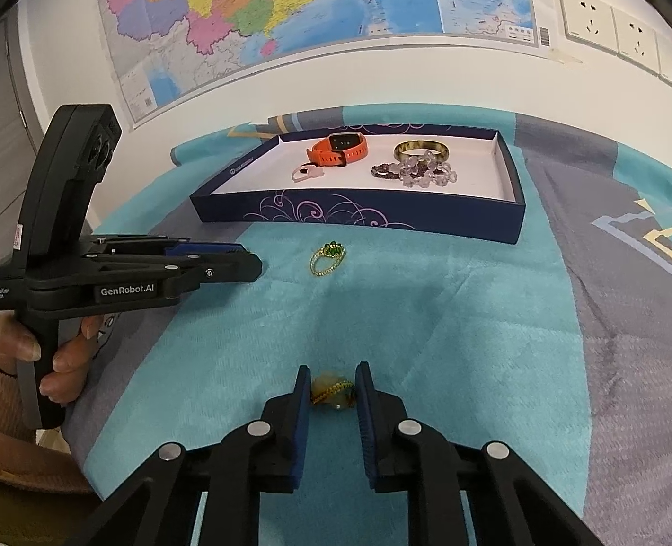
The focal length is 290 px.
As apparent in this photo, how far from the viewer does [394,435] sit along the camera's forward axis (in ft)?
0.23

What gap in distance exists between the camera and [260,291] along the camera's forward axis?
184mm

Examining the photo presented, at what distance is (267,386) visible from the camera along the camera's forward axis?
130mm

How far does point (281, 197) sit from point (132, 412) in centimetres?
18.9

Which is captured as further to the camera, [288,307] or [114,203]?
[114,203]

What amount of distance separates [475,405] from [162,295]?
0.502ft

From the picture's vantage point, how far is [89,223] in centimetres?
103.9

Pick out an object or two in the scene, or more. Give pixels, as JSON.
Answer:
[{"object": "gold chain", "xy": [331, 390]}]

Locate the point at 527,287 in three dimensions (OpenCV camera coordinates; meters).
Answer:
(0.112, 0.006, 0.143)

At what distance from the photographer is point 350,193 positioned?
0.653 feet

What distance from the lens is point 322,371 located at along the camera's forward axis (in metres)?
0.13

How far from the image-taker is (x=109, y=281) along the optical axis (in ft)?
0.33

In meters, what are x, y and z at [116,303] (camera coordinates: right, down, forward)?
(-0.100, 0.011, 0.104)

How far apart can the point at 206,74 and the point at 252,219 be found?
0.43m

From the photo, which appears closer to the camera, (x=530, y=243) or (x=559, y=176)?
(x=530, y=243)

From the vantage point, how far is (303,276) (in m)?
0.19

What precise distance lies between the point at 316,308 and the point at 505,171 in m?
0.21

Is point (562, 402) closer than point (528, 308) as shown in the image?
Yes
